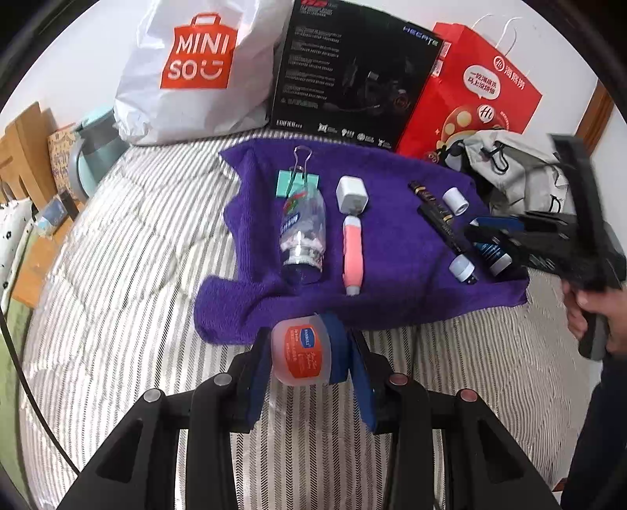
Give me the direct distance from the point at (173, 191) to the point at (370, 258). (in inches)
9 in or so.
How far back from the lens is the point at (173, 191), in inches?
About 9 in.
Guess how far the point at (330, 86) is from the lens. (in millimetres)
About 266 mm from the camera.
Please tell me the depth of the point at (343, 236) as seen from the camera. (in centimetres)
23 cm.
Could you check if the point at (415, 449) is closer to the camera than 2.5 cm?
no
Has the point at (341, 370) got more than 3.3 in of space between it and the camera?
yes
